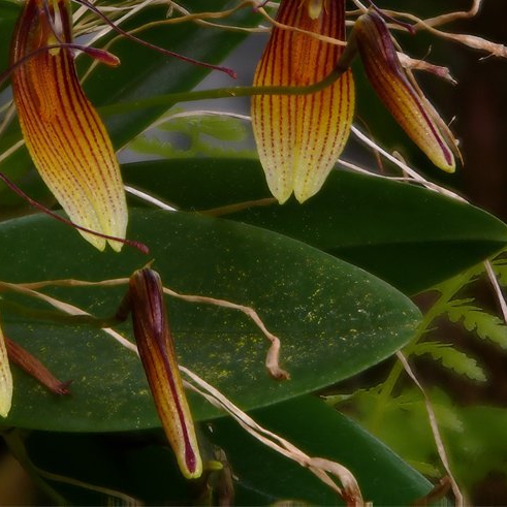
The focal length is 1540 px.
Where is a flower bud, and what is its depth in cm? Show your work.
Position in the image: (162, 368)
Endpoints: (137, 271), (191, 477)
Apparent size = sqrt((191 - 137)^2 + (477 - 271)^2) = 213 px
Actual size: about 1.8 cm
Depth = focal length * actual size / apparent size = 1540 * 1.8 / 213 = 13.0 cm
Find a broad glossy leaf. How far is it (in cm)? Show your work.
Position in the image: (206, 335)
Endpoints: (4, 316), (416, 316)
Apparent size = 416 - 4 = 412 px
Actual size: about 4.0 cm
Depth = focal length * actual size / apparent size = 1540 * 4.0 / 412 = 15.0 cm
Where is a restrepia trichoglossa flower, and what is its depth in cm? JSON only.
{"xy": [310, 58], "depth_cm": 14.6}
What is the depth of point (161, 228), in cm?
15.7
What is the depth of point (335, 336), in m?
0.14
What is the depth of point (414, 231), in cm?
15.9
